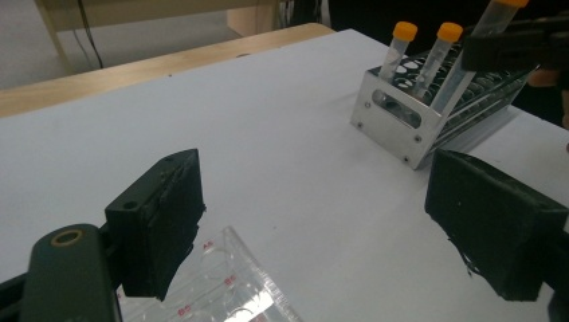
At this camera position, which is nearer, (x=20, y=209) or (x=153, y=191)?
(x=153, y=191)

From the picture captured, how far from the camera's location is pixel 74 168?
0.28m

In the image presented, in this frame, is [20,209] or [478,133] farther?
[478,133]

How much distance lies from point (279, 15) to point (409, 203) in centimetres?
179.1

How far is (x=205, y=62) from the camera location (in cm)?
49.3

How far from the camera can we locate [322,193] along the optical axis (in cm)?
28.8

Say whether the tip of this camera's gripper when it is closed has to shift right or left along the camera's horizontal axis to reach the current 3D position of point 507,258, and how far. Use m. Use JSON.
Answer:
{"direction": "right", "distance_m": 0.043}

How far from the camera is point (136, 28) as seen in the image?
209.3 centimetres

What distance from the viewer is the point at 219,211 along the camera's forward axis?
26.2 cm

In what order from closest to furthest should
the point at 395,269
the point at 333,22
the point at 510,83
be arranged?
1. the point at 395,269
2. the point at 510,83
3. the point at 333,22

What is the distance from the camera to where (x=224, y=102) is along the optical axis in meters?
0.38

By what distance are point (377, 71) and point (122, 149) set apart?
288mm

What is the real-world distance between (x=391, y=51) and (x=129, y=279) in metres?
0.31

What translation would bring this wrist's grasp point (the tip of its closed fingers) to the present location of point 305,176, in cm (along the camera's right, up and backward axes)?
(1.2, -1.4, -19.1)

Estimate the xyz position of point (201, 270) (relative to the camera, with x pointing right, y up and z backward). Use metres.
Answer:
(-0.043, -0.057, -0.152)

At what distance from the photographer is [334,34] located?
58.5 centimetres

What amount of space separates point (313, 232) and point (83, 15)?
1440 millimetres

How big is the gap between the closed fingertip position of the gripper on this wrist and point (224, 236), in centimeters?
8.1

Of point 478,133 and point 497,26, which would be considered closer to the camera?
point 497,26

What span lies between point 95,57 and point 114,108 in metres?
1.32

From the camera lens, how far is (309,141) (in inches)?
13.49

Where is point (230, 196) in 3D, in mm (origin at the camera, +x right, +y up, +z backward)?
(-51, -33, -275)

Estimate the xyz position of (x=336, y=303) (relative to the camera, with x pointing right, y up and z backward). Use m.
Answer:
(0.038, -0.105, -0.214)

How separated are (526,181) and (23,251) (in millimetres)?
486

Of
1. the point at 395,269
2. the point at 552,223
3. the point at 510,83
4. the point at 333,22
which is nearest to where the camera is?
the point at 552,223

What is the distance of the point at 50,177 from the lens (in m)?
0.27

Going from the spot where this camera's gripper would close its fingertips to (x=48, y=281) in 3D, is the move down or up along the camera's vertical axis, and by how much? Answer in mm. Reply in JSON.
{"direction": "down", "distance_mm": 19}
